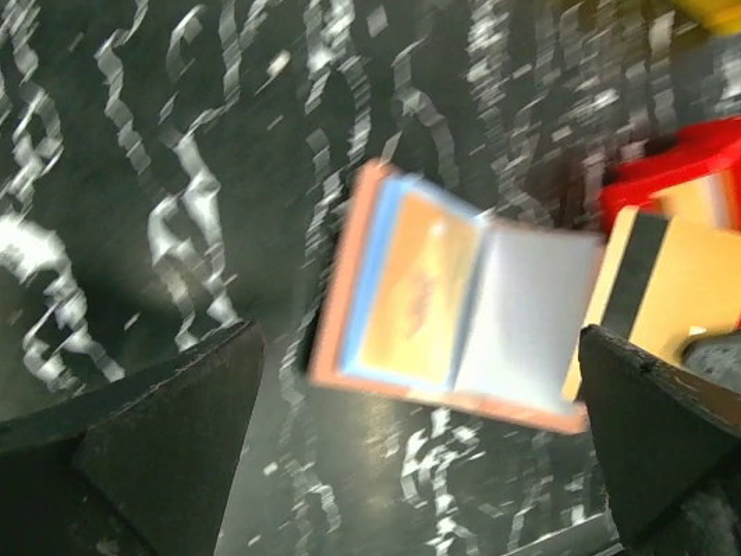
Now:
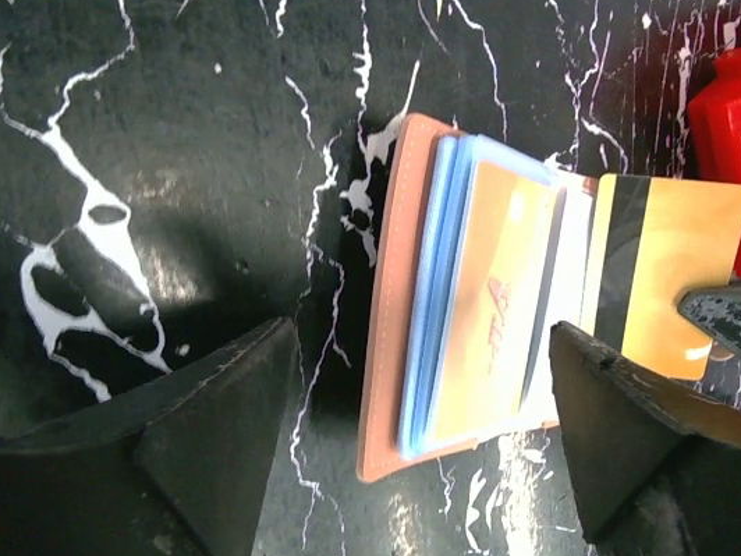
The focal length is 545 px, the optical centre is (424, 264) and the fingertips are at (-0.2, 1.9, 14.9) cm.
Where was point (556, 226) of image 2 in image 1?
[483, 251]
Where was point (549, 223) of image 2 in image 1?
[474, 248]
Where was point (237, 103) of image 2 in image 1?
[277, 149]
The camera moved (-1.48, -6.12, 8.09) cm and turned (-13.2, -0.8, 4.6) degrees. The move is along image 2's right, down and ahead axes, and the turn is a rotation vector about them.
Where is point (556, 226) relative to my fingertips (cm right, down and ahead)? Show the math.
Match in image 1: (483, 251)
Lens distortion: small
Corrected for the turn = (483, 251) rotated by (13.2, 0.8, -4.6) degrees = (486, 117)
Shift in y = 117 - 226 = -109 px
Pixels from centre = 117 - 264 = -147 px
Depth = (focal length * move down - pixels from centre * move ahead) / shift = (545 * (-6.12) - (-147) * 8.09) / (-109) = (-3335.4 - (-1189.23)) / (-109) = -2146.17 / (-109) = 19.7 cm
Right of the camera = (x - centre x) * depth / focal length = (556 - 424) * 19.7 / 545 = 4.8 cm
Down from the camera = (y - centre y) * depth / focal length = (226 - 264) * 19.7 / 545 = -1.4 cm
Offset = (right, down, depth) - fingertips = (4.8, -1.4, 19.7) - (-0.2, 1.9, 14.9) = (5.0, -3.3, 4.8) cm
Between the fingers? no
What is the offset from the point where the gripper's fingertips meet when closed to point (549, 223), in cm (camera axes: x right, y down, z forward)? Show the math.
Match in image 1: (474, 248)
Lens distortion: small
Corrected for the turn = (474, 248) rotated by (13.2, 0.8, -4.6) degrees = (477, 115)
Shift in y = 115 - 223 = -108 px
Pixels from centre = 115 - 264 = -149 px
Depth = (focal length * move down - pixels from centre * move ahead) / shift = (545 * (-6.12) - (-149) * 8.09) / (-108) = (-3335.4 - (-1205.41)) / (-108) = -2129.99 / (-108) = 19.7 cm
Right of the camera = (x - centre x) * depth / focal length = (549 - 424) * 19.7 / 545 = 4.5 cm
Down from the camera = (y - centre y) * depth / focal length = (223 - 264) * 19.7 / 545 = -1.5 cm
Offset = (right, down, depth) - fingertips = (4.5, -1.5, 19.7) - (-0.2, 1.9, 14.9) = (4.7, -3.4, 4.8) cm
Between the fingers? no
